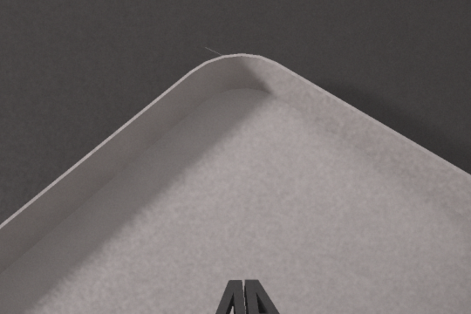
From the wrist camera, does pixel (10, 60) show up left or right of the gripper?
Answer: left
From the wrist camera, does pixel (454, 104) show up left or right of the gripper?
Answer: right
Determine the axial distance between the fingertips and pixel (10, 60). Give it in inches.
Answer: 9.5 inches
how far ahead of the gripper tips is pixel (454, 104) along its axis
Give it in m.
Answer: 0.135 metres
